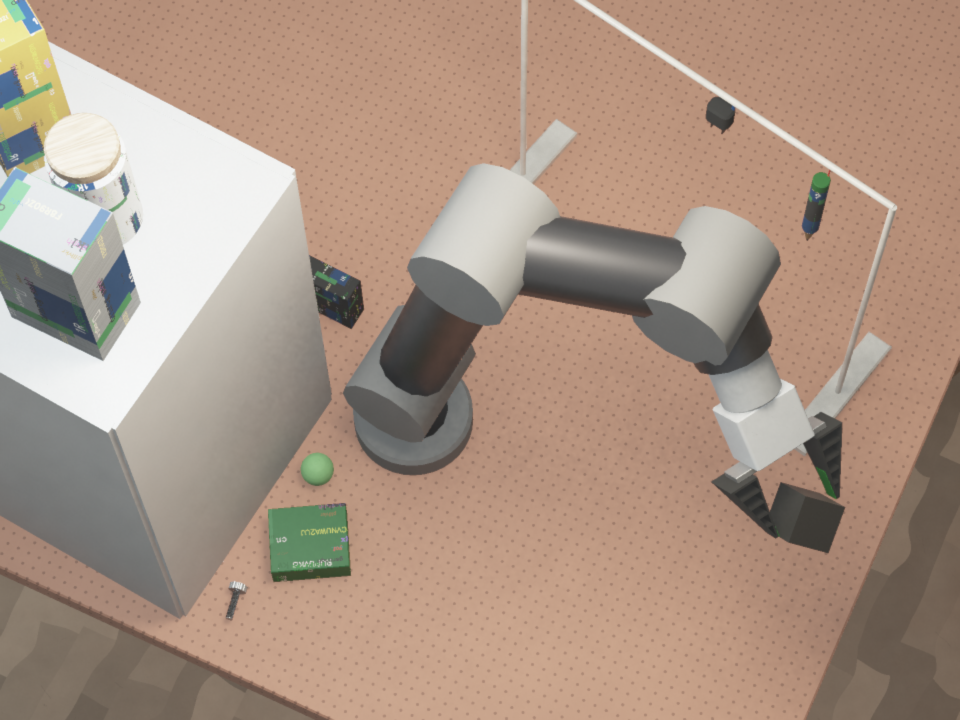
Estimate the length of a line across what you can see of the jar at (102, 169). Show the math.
Real span ≈ 5.7 cm
Edge pixels: (80, 197), (123, 145)
Apparent span = √((123 − 80)² + (197 − 145)²) = 67 px
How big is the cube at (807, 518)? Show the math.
Real span ≈ 6.3 cm
Edge pixels: (772, 507), (837, 528)
Apparent span = √((837 − 772)² + (528 − 507)²) = 68 px
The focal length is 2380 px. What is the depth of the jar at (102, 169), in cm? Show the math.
Depth = focal length × real span / apparent span = 2380 × 5.7 / 67 = 202.5 cm
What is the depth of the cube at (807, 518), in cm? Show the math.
Depth = focal length × real span / apparent span = 2380 × 6.3 / 68 = 220.5 cm
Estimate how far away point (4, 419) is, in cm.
217.1
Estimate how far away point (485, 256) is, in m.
2.034
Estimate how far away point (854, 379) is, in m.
2.555
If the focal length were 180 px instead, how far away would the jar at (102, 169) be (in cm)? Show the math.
Depth = focal length × real span / apparent span = 180 × 5.7 / 67 = 15.3 cm
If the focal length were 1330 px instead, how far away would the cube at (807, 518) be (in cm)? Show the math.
Depth = focal length × real span / apparent span = 1330 × 6.3 / 68 = 123.2 cm
